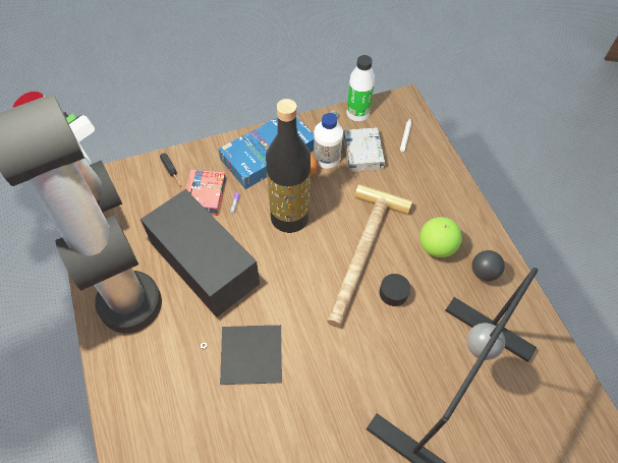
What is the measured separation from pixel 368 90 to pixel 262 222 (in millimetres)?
353

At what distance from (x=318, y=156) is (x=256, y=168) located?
0.130m

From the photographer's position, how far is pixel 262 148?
1152 millimetres

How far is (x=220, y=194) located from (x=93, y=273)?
35.6cm

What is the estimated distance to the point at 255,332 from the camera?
0.977 metres

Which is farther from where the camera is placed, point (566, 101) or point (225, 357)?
point (566, 101)

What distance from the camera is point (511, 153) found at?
83.66 inches

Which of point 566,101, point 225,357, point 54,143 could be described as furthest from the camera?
point 566,101

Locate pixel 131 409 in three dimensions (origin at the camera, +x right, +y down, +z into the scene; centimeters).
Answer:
(-29.0, 29.2, 90.5)

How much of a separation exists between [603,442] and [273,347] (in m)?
0.551

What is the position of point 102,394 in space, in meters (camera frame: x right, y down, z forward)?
(-0.343, 0.270, 0.917)

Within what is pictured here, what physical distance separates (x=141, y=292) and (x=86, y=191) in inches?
10.23

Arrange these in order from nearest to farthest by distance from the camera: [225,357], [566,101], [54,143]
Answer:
[54,143] < [225,357] < [566,101]

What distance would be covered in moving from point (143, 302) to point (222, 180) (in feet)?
0.966

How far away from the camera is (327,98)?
2.263 metres

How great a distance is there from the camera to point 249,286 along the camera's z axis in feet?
3.294

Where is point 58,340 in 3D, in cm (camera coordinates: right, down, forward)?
(-77.3, 33.6, 170.9)

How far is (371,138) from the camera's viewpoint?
118.1 cm

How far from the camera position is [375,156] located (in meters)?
1.157

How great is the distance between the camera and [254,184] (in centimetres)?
114.8

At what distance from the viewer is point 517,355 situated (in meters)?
0.960

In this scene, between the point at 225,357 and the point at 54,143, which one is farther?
the point at 225,357
